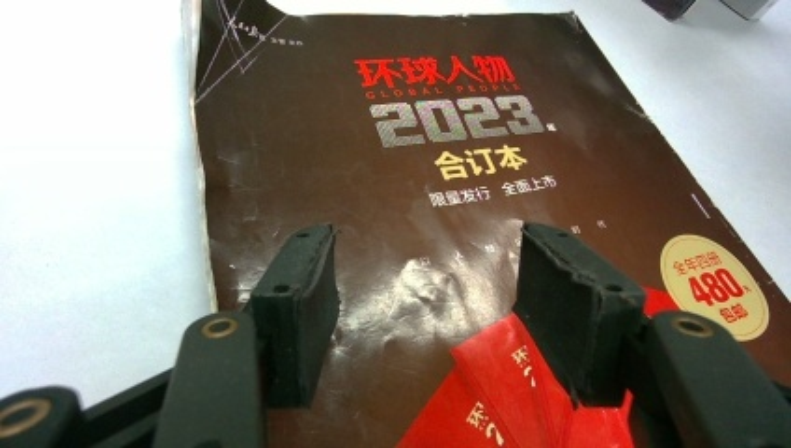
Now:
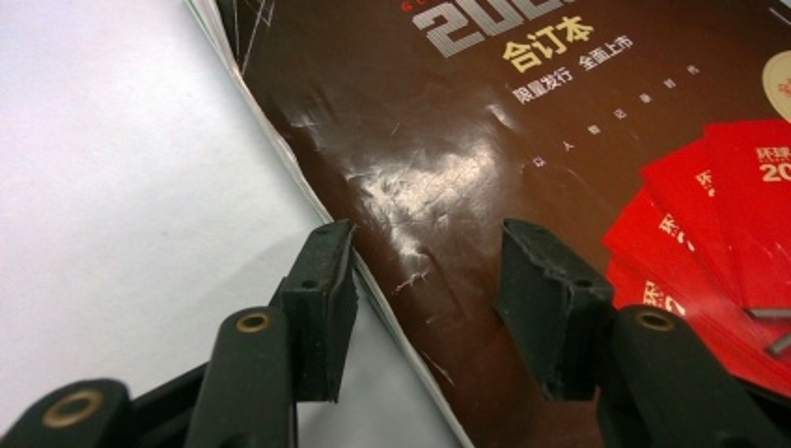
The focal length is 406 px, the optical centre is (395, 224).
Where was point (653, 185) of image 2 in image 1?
out of view
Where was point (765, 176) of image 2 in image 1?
out of view
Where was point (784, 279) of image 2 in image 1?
out of view
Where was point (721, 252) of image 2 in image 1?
out of view
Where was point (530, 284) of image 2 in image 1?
on the gripper
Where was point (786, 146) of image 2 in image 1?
out of view
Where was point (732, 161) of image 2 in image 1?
out of view
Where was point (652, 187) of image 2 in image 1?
out of view
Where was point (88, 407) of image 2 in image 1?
on the gripper
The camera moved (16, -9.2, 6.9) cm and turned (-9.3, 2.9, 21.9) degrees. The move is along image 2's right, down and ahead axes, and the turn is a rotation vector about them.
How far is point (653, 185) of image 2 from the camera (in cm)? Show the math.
Match in image 1: out of view, so can't triangulate
Depth ≈ 13.3 cm
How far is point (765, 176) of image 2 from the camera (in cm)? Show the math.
Match in image 1: out of view, so can't triangulate
Depth ≈ 13.8 cm
